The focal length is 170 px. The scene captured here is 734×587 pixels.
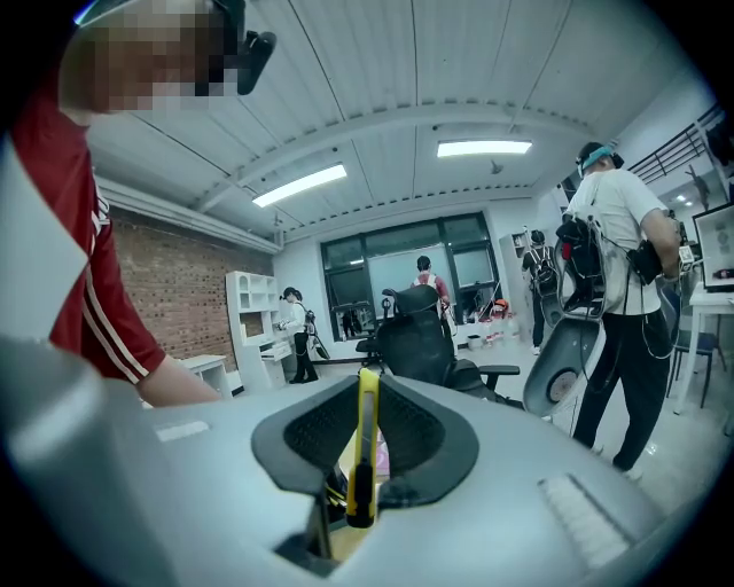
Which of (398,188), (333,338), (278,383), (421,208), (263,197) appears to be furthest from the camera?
(333,338)

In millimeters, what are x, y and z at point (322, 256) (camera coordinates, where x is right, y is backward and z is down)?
(-1046, -3684, -767)

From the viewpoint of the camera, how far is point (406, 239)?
342.1 centimetres

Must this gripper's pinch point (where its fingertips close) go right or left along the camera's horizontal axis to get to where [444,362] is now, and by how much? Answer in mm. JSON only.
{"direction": "right", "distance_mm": 417}

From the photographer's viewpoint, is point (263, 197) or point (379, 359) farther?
point (379, 359)

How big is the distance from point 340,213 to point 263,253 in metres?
1.815

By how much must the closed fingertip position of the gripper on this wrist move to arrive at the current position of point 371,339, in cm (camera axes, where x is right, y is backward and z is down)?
(1.5, -257.7, 72.2)

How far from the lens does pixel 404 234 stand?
11.254ft

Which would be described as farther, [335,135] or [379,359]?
[379,359]

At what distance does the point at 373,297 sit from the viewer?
3.452 meters

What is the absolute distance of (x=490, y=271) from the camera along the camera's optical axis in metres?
3.036

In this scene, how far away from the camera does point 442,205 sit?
286.0cm

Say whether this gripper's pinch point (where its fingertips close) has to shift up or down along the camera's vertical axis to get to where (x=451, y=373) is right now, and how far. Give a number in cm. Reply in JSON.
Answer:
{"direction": "down", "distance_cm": 38.5}

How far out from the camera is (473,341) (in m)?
2.609

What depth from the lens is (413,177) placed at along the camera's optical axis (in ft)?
7.662

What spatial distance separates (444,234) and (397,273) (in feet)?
4.081

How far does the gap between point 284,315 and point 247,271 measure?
1.130m

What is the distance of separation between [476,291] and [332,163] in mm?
3225

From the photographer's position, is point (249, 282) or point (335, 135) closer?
point (335, 135)

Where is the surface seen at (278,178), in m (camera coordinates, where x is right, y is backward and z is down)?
(-1.202, -1.864, -1.471)

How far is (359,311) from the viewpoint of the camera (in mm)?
3506

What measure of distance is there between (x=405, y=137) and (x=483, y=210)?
7.651 ft

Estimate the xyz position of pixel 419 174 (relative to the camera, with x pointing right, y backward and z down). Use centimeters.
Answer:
(73.4, -227.7, -175.7)

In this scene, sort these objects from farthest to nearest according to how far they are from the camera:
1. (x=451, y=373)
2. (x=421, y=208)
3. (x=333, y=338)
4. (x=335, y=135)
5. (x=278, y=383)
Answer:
(x=333, y=338) → (x=421, y=208) → (x=278, y=383) → (x=335, y=135) → (x=451, y=373)

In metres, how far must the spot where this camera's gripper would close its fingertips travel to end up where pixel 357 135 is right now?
1.952

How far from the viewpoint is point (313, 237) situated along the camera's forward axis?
342.5 cm

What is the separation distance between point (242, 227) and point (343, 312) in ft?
8.630
